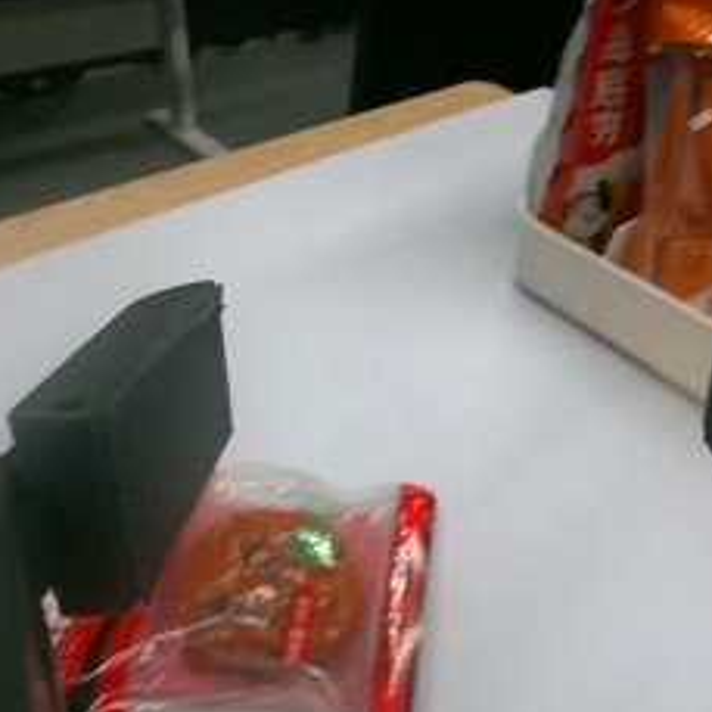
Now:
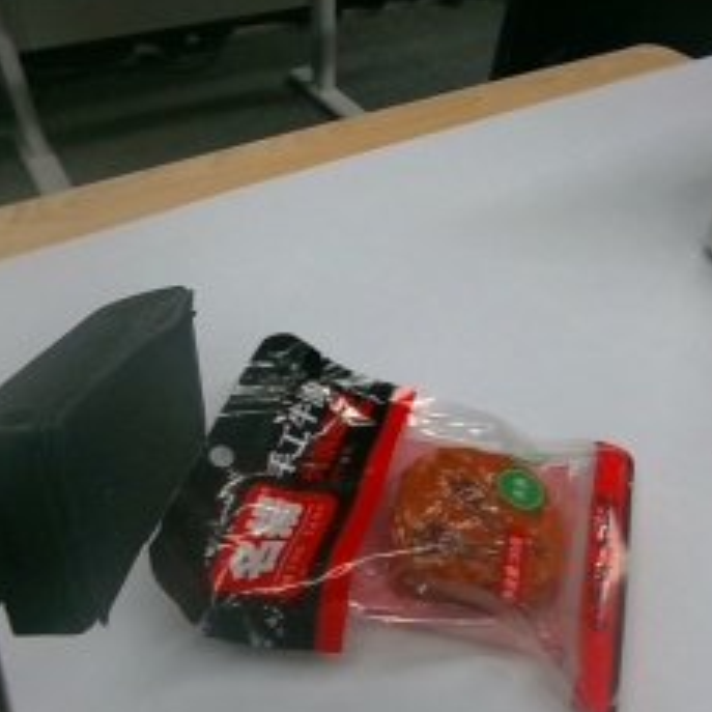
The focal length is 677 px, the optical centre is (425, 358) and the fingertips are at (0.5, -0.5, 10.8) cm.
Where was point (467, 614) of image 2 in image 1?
[254, 683]
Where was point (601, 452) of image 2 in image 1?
[404, 495]
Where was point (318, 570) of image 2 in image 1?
[94, 662]
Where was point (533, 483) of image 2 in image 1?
[327, 537]
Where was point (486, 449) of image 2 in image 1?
[283, 507]
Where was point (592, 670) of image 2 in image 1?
out of view
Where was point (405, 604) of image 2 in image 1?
[190, 682]
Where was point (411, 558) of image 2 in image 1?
[195, 633]
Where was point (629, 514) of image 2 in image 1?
[428, 557]
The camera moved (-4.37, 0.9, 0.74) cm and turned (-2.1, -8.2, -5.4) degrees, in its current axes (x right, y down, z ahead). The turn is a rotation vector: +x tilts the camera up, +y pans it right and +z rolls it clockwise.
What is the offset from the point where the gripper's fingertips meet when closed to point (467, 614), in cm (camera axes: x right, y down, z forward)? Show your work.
Same point in image 1: (254, 683)
Lens distortion: small
Without the rotation = (254, 683) rotated by (2.1, 8.2, 5.4) degrees = (329, 632)
Parallax in x = 329 - 467 = -138 px
Pixels from centre = 329 - 425 = -96 px
Depth = (focal length × move right - pixels from centre × move ahead) / parallax = (677 × (-4.37) - (-96) × 0.74) / (-138) = (-2958.49 - (-71.04)) / (-138) = -2887.45 / (-138) = 20.9 cm
Right of the camera = (x - centre x) × depth / focal length = (467 - 425) × 20.9 / 677 = 1.3 cm
Down from the camera = (y - centre y) × depth / focal length = (614 - 358) × 20.9 / 677 = 7.9 cm
Offset = (right, down, depth) - fingertips = (1.3, 7.9, 20.9) - (0.5, -0.5, 10.8) = (0.8, 8.4, 10.1) cm
Is that point where the fingertips would close? no
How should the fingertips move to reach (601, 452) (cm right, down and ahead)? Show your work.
Same point in image 1: (404, 495)
Lens distortion: small
Without the rotation = (404, 495) rotated by (2.1, 8.2, 5.4) degrees = (489, 472)
Parallax in x = 489 - 601 = -112 px
Pixels from centre = 489 - 425 = 64 px
Depth = (focal length × move right - pixels from centre × move ahead) / parallax = (677 × (-4.37) - 64 × 0.74) / (-112) = (-2958.49 - 47.36) / (-112) = -3005.85 / (-112) = 26.8 cm
Right of the camera = (x - centre x) × depth / focal length = (601 - 425) × 26.8 / 677 = 7.0 cm
Down from the camera = (y - centre y) × depth / focal length = (452 - 358) × 26.8 / 677 = 3.7 cm
Offset = (right, down, depth) - fingertips = (7.0, 3.7, 26.8) - (0.5, -0.5, 10.8) = (6.5, 4.2, 16.0) cm
Is that point where the fingertips would close? no
